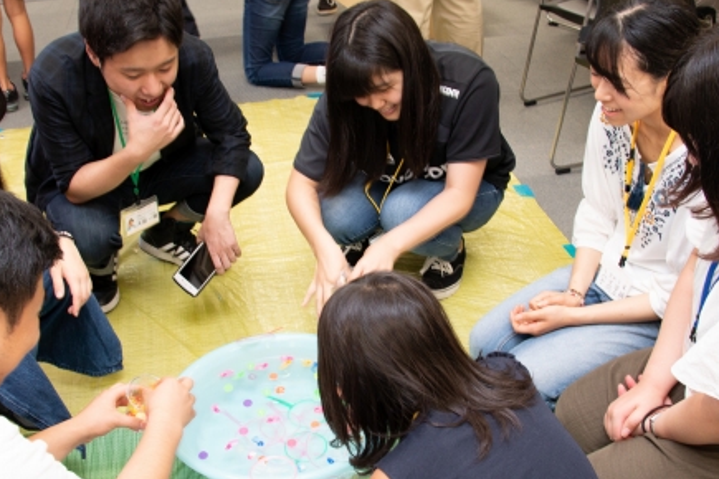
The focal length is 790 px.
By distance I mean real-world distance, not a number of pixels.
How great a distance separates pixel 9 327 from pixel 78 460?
0.75 metres

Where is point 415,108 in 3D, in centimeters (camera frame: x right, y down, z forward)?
(13, -30, 182)

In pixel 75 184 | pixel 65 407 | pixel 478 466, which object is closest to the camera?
pixel 478 466

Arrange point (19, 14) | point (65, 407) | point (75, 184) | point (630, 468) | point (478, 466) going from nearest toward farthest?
1. point (478, 466)
2. point (630, 468)
3. point (65, 407)
4. point (75, 184)
5. point (19, 14)

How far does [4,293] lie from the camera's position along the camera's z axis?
1.02 m

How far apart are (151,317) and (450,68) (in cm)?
103

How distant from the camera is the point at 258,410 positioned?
5.62 feet

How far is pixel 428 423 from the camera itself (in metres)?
1.07

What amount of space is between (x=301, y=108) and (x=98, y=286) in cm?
138

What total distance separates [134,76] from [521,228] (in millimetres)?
1255

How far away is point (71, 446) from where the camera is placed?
51.4 inches

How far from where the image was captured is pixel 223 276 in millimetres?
2259

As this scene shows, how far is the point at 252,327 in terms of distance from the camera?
6.80 ft

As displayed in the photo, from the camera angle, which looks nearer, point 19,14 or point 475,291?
point 475,291

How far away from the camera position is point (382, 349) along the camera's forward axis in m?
1.07

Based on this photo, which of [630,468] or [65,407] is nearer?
[630,468]

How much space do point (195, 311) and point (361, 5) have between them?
93 cm

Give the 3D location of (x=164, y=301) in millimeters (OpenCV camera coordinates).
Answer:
(-545, 173, 2191)

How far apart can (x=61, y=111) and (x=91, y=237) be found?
32cm

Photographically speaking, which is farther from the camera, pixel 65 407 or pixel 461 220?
pixel 461 220

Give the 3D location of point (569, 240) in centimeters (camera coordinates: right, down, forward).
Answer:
(64, 0, 242)

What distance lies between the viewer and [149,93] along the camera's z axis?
1840mm

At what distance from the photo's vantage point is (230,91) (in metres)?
3.55
